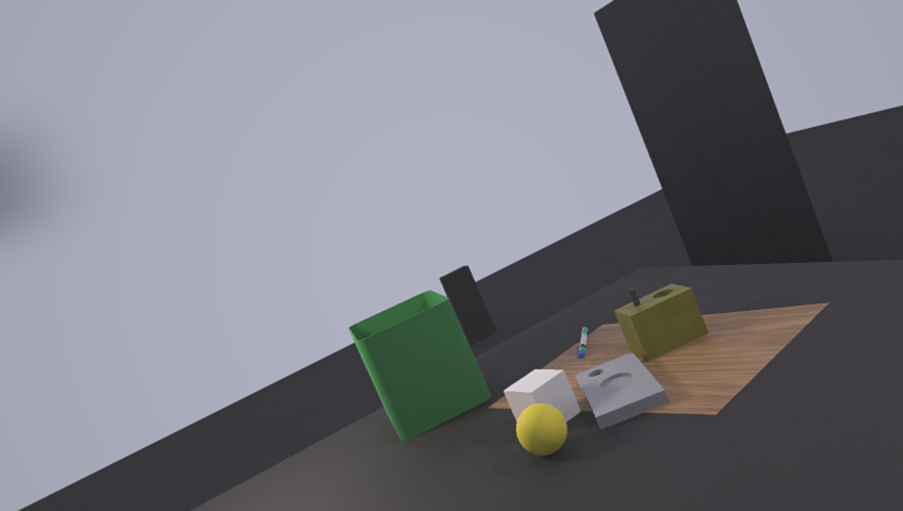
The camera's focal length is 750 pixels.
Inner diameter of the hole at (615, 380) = 34 mm
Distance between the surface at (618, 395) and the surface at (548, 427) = 91 mm
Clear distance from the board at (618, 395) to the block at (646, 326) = 8 mm
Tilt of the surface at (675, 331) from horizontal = 90 deg
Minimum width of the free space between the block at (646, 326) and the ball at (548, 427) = 157 mm
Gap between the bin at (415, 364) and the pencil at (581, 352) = 117 mm
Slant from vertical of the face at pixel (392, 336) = 0 deg
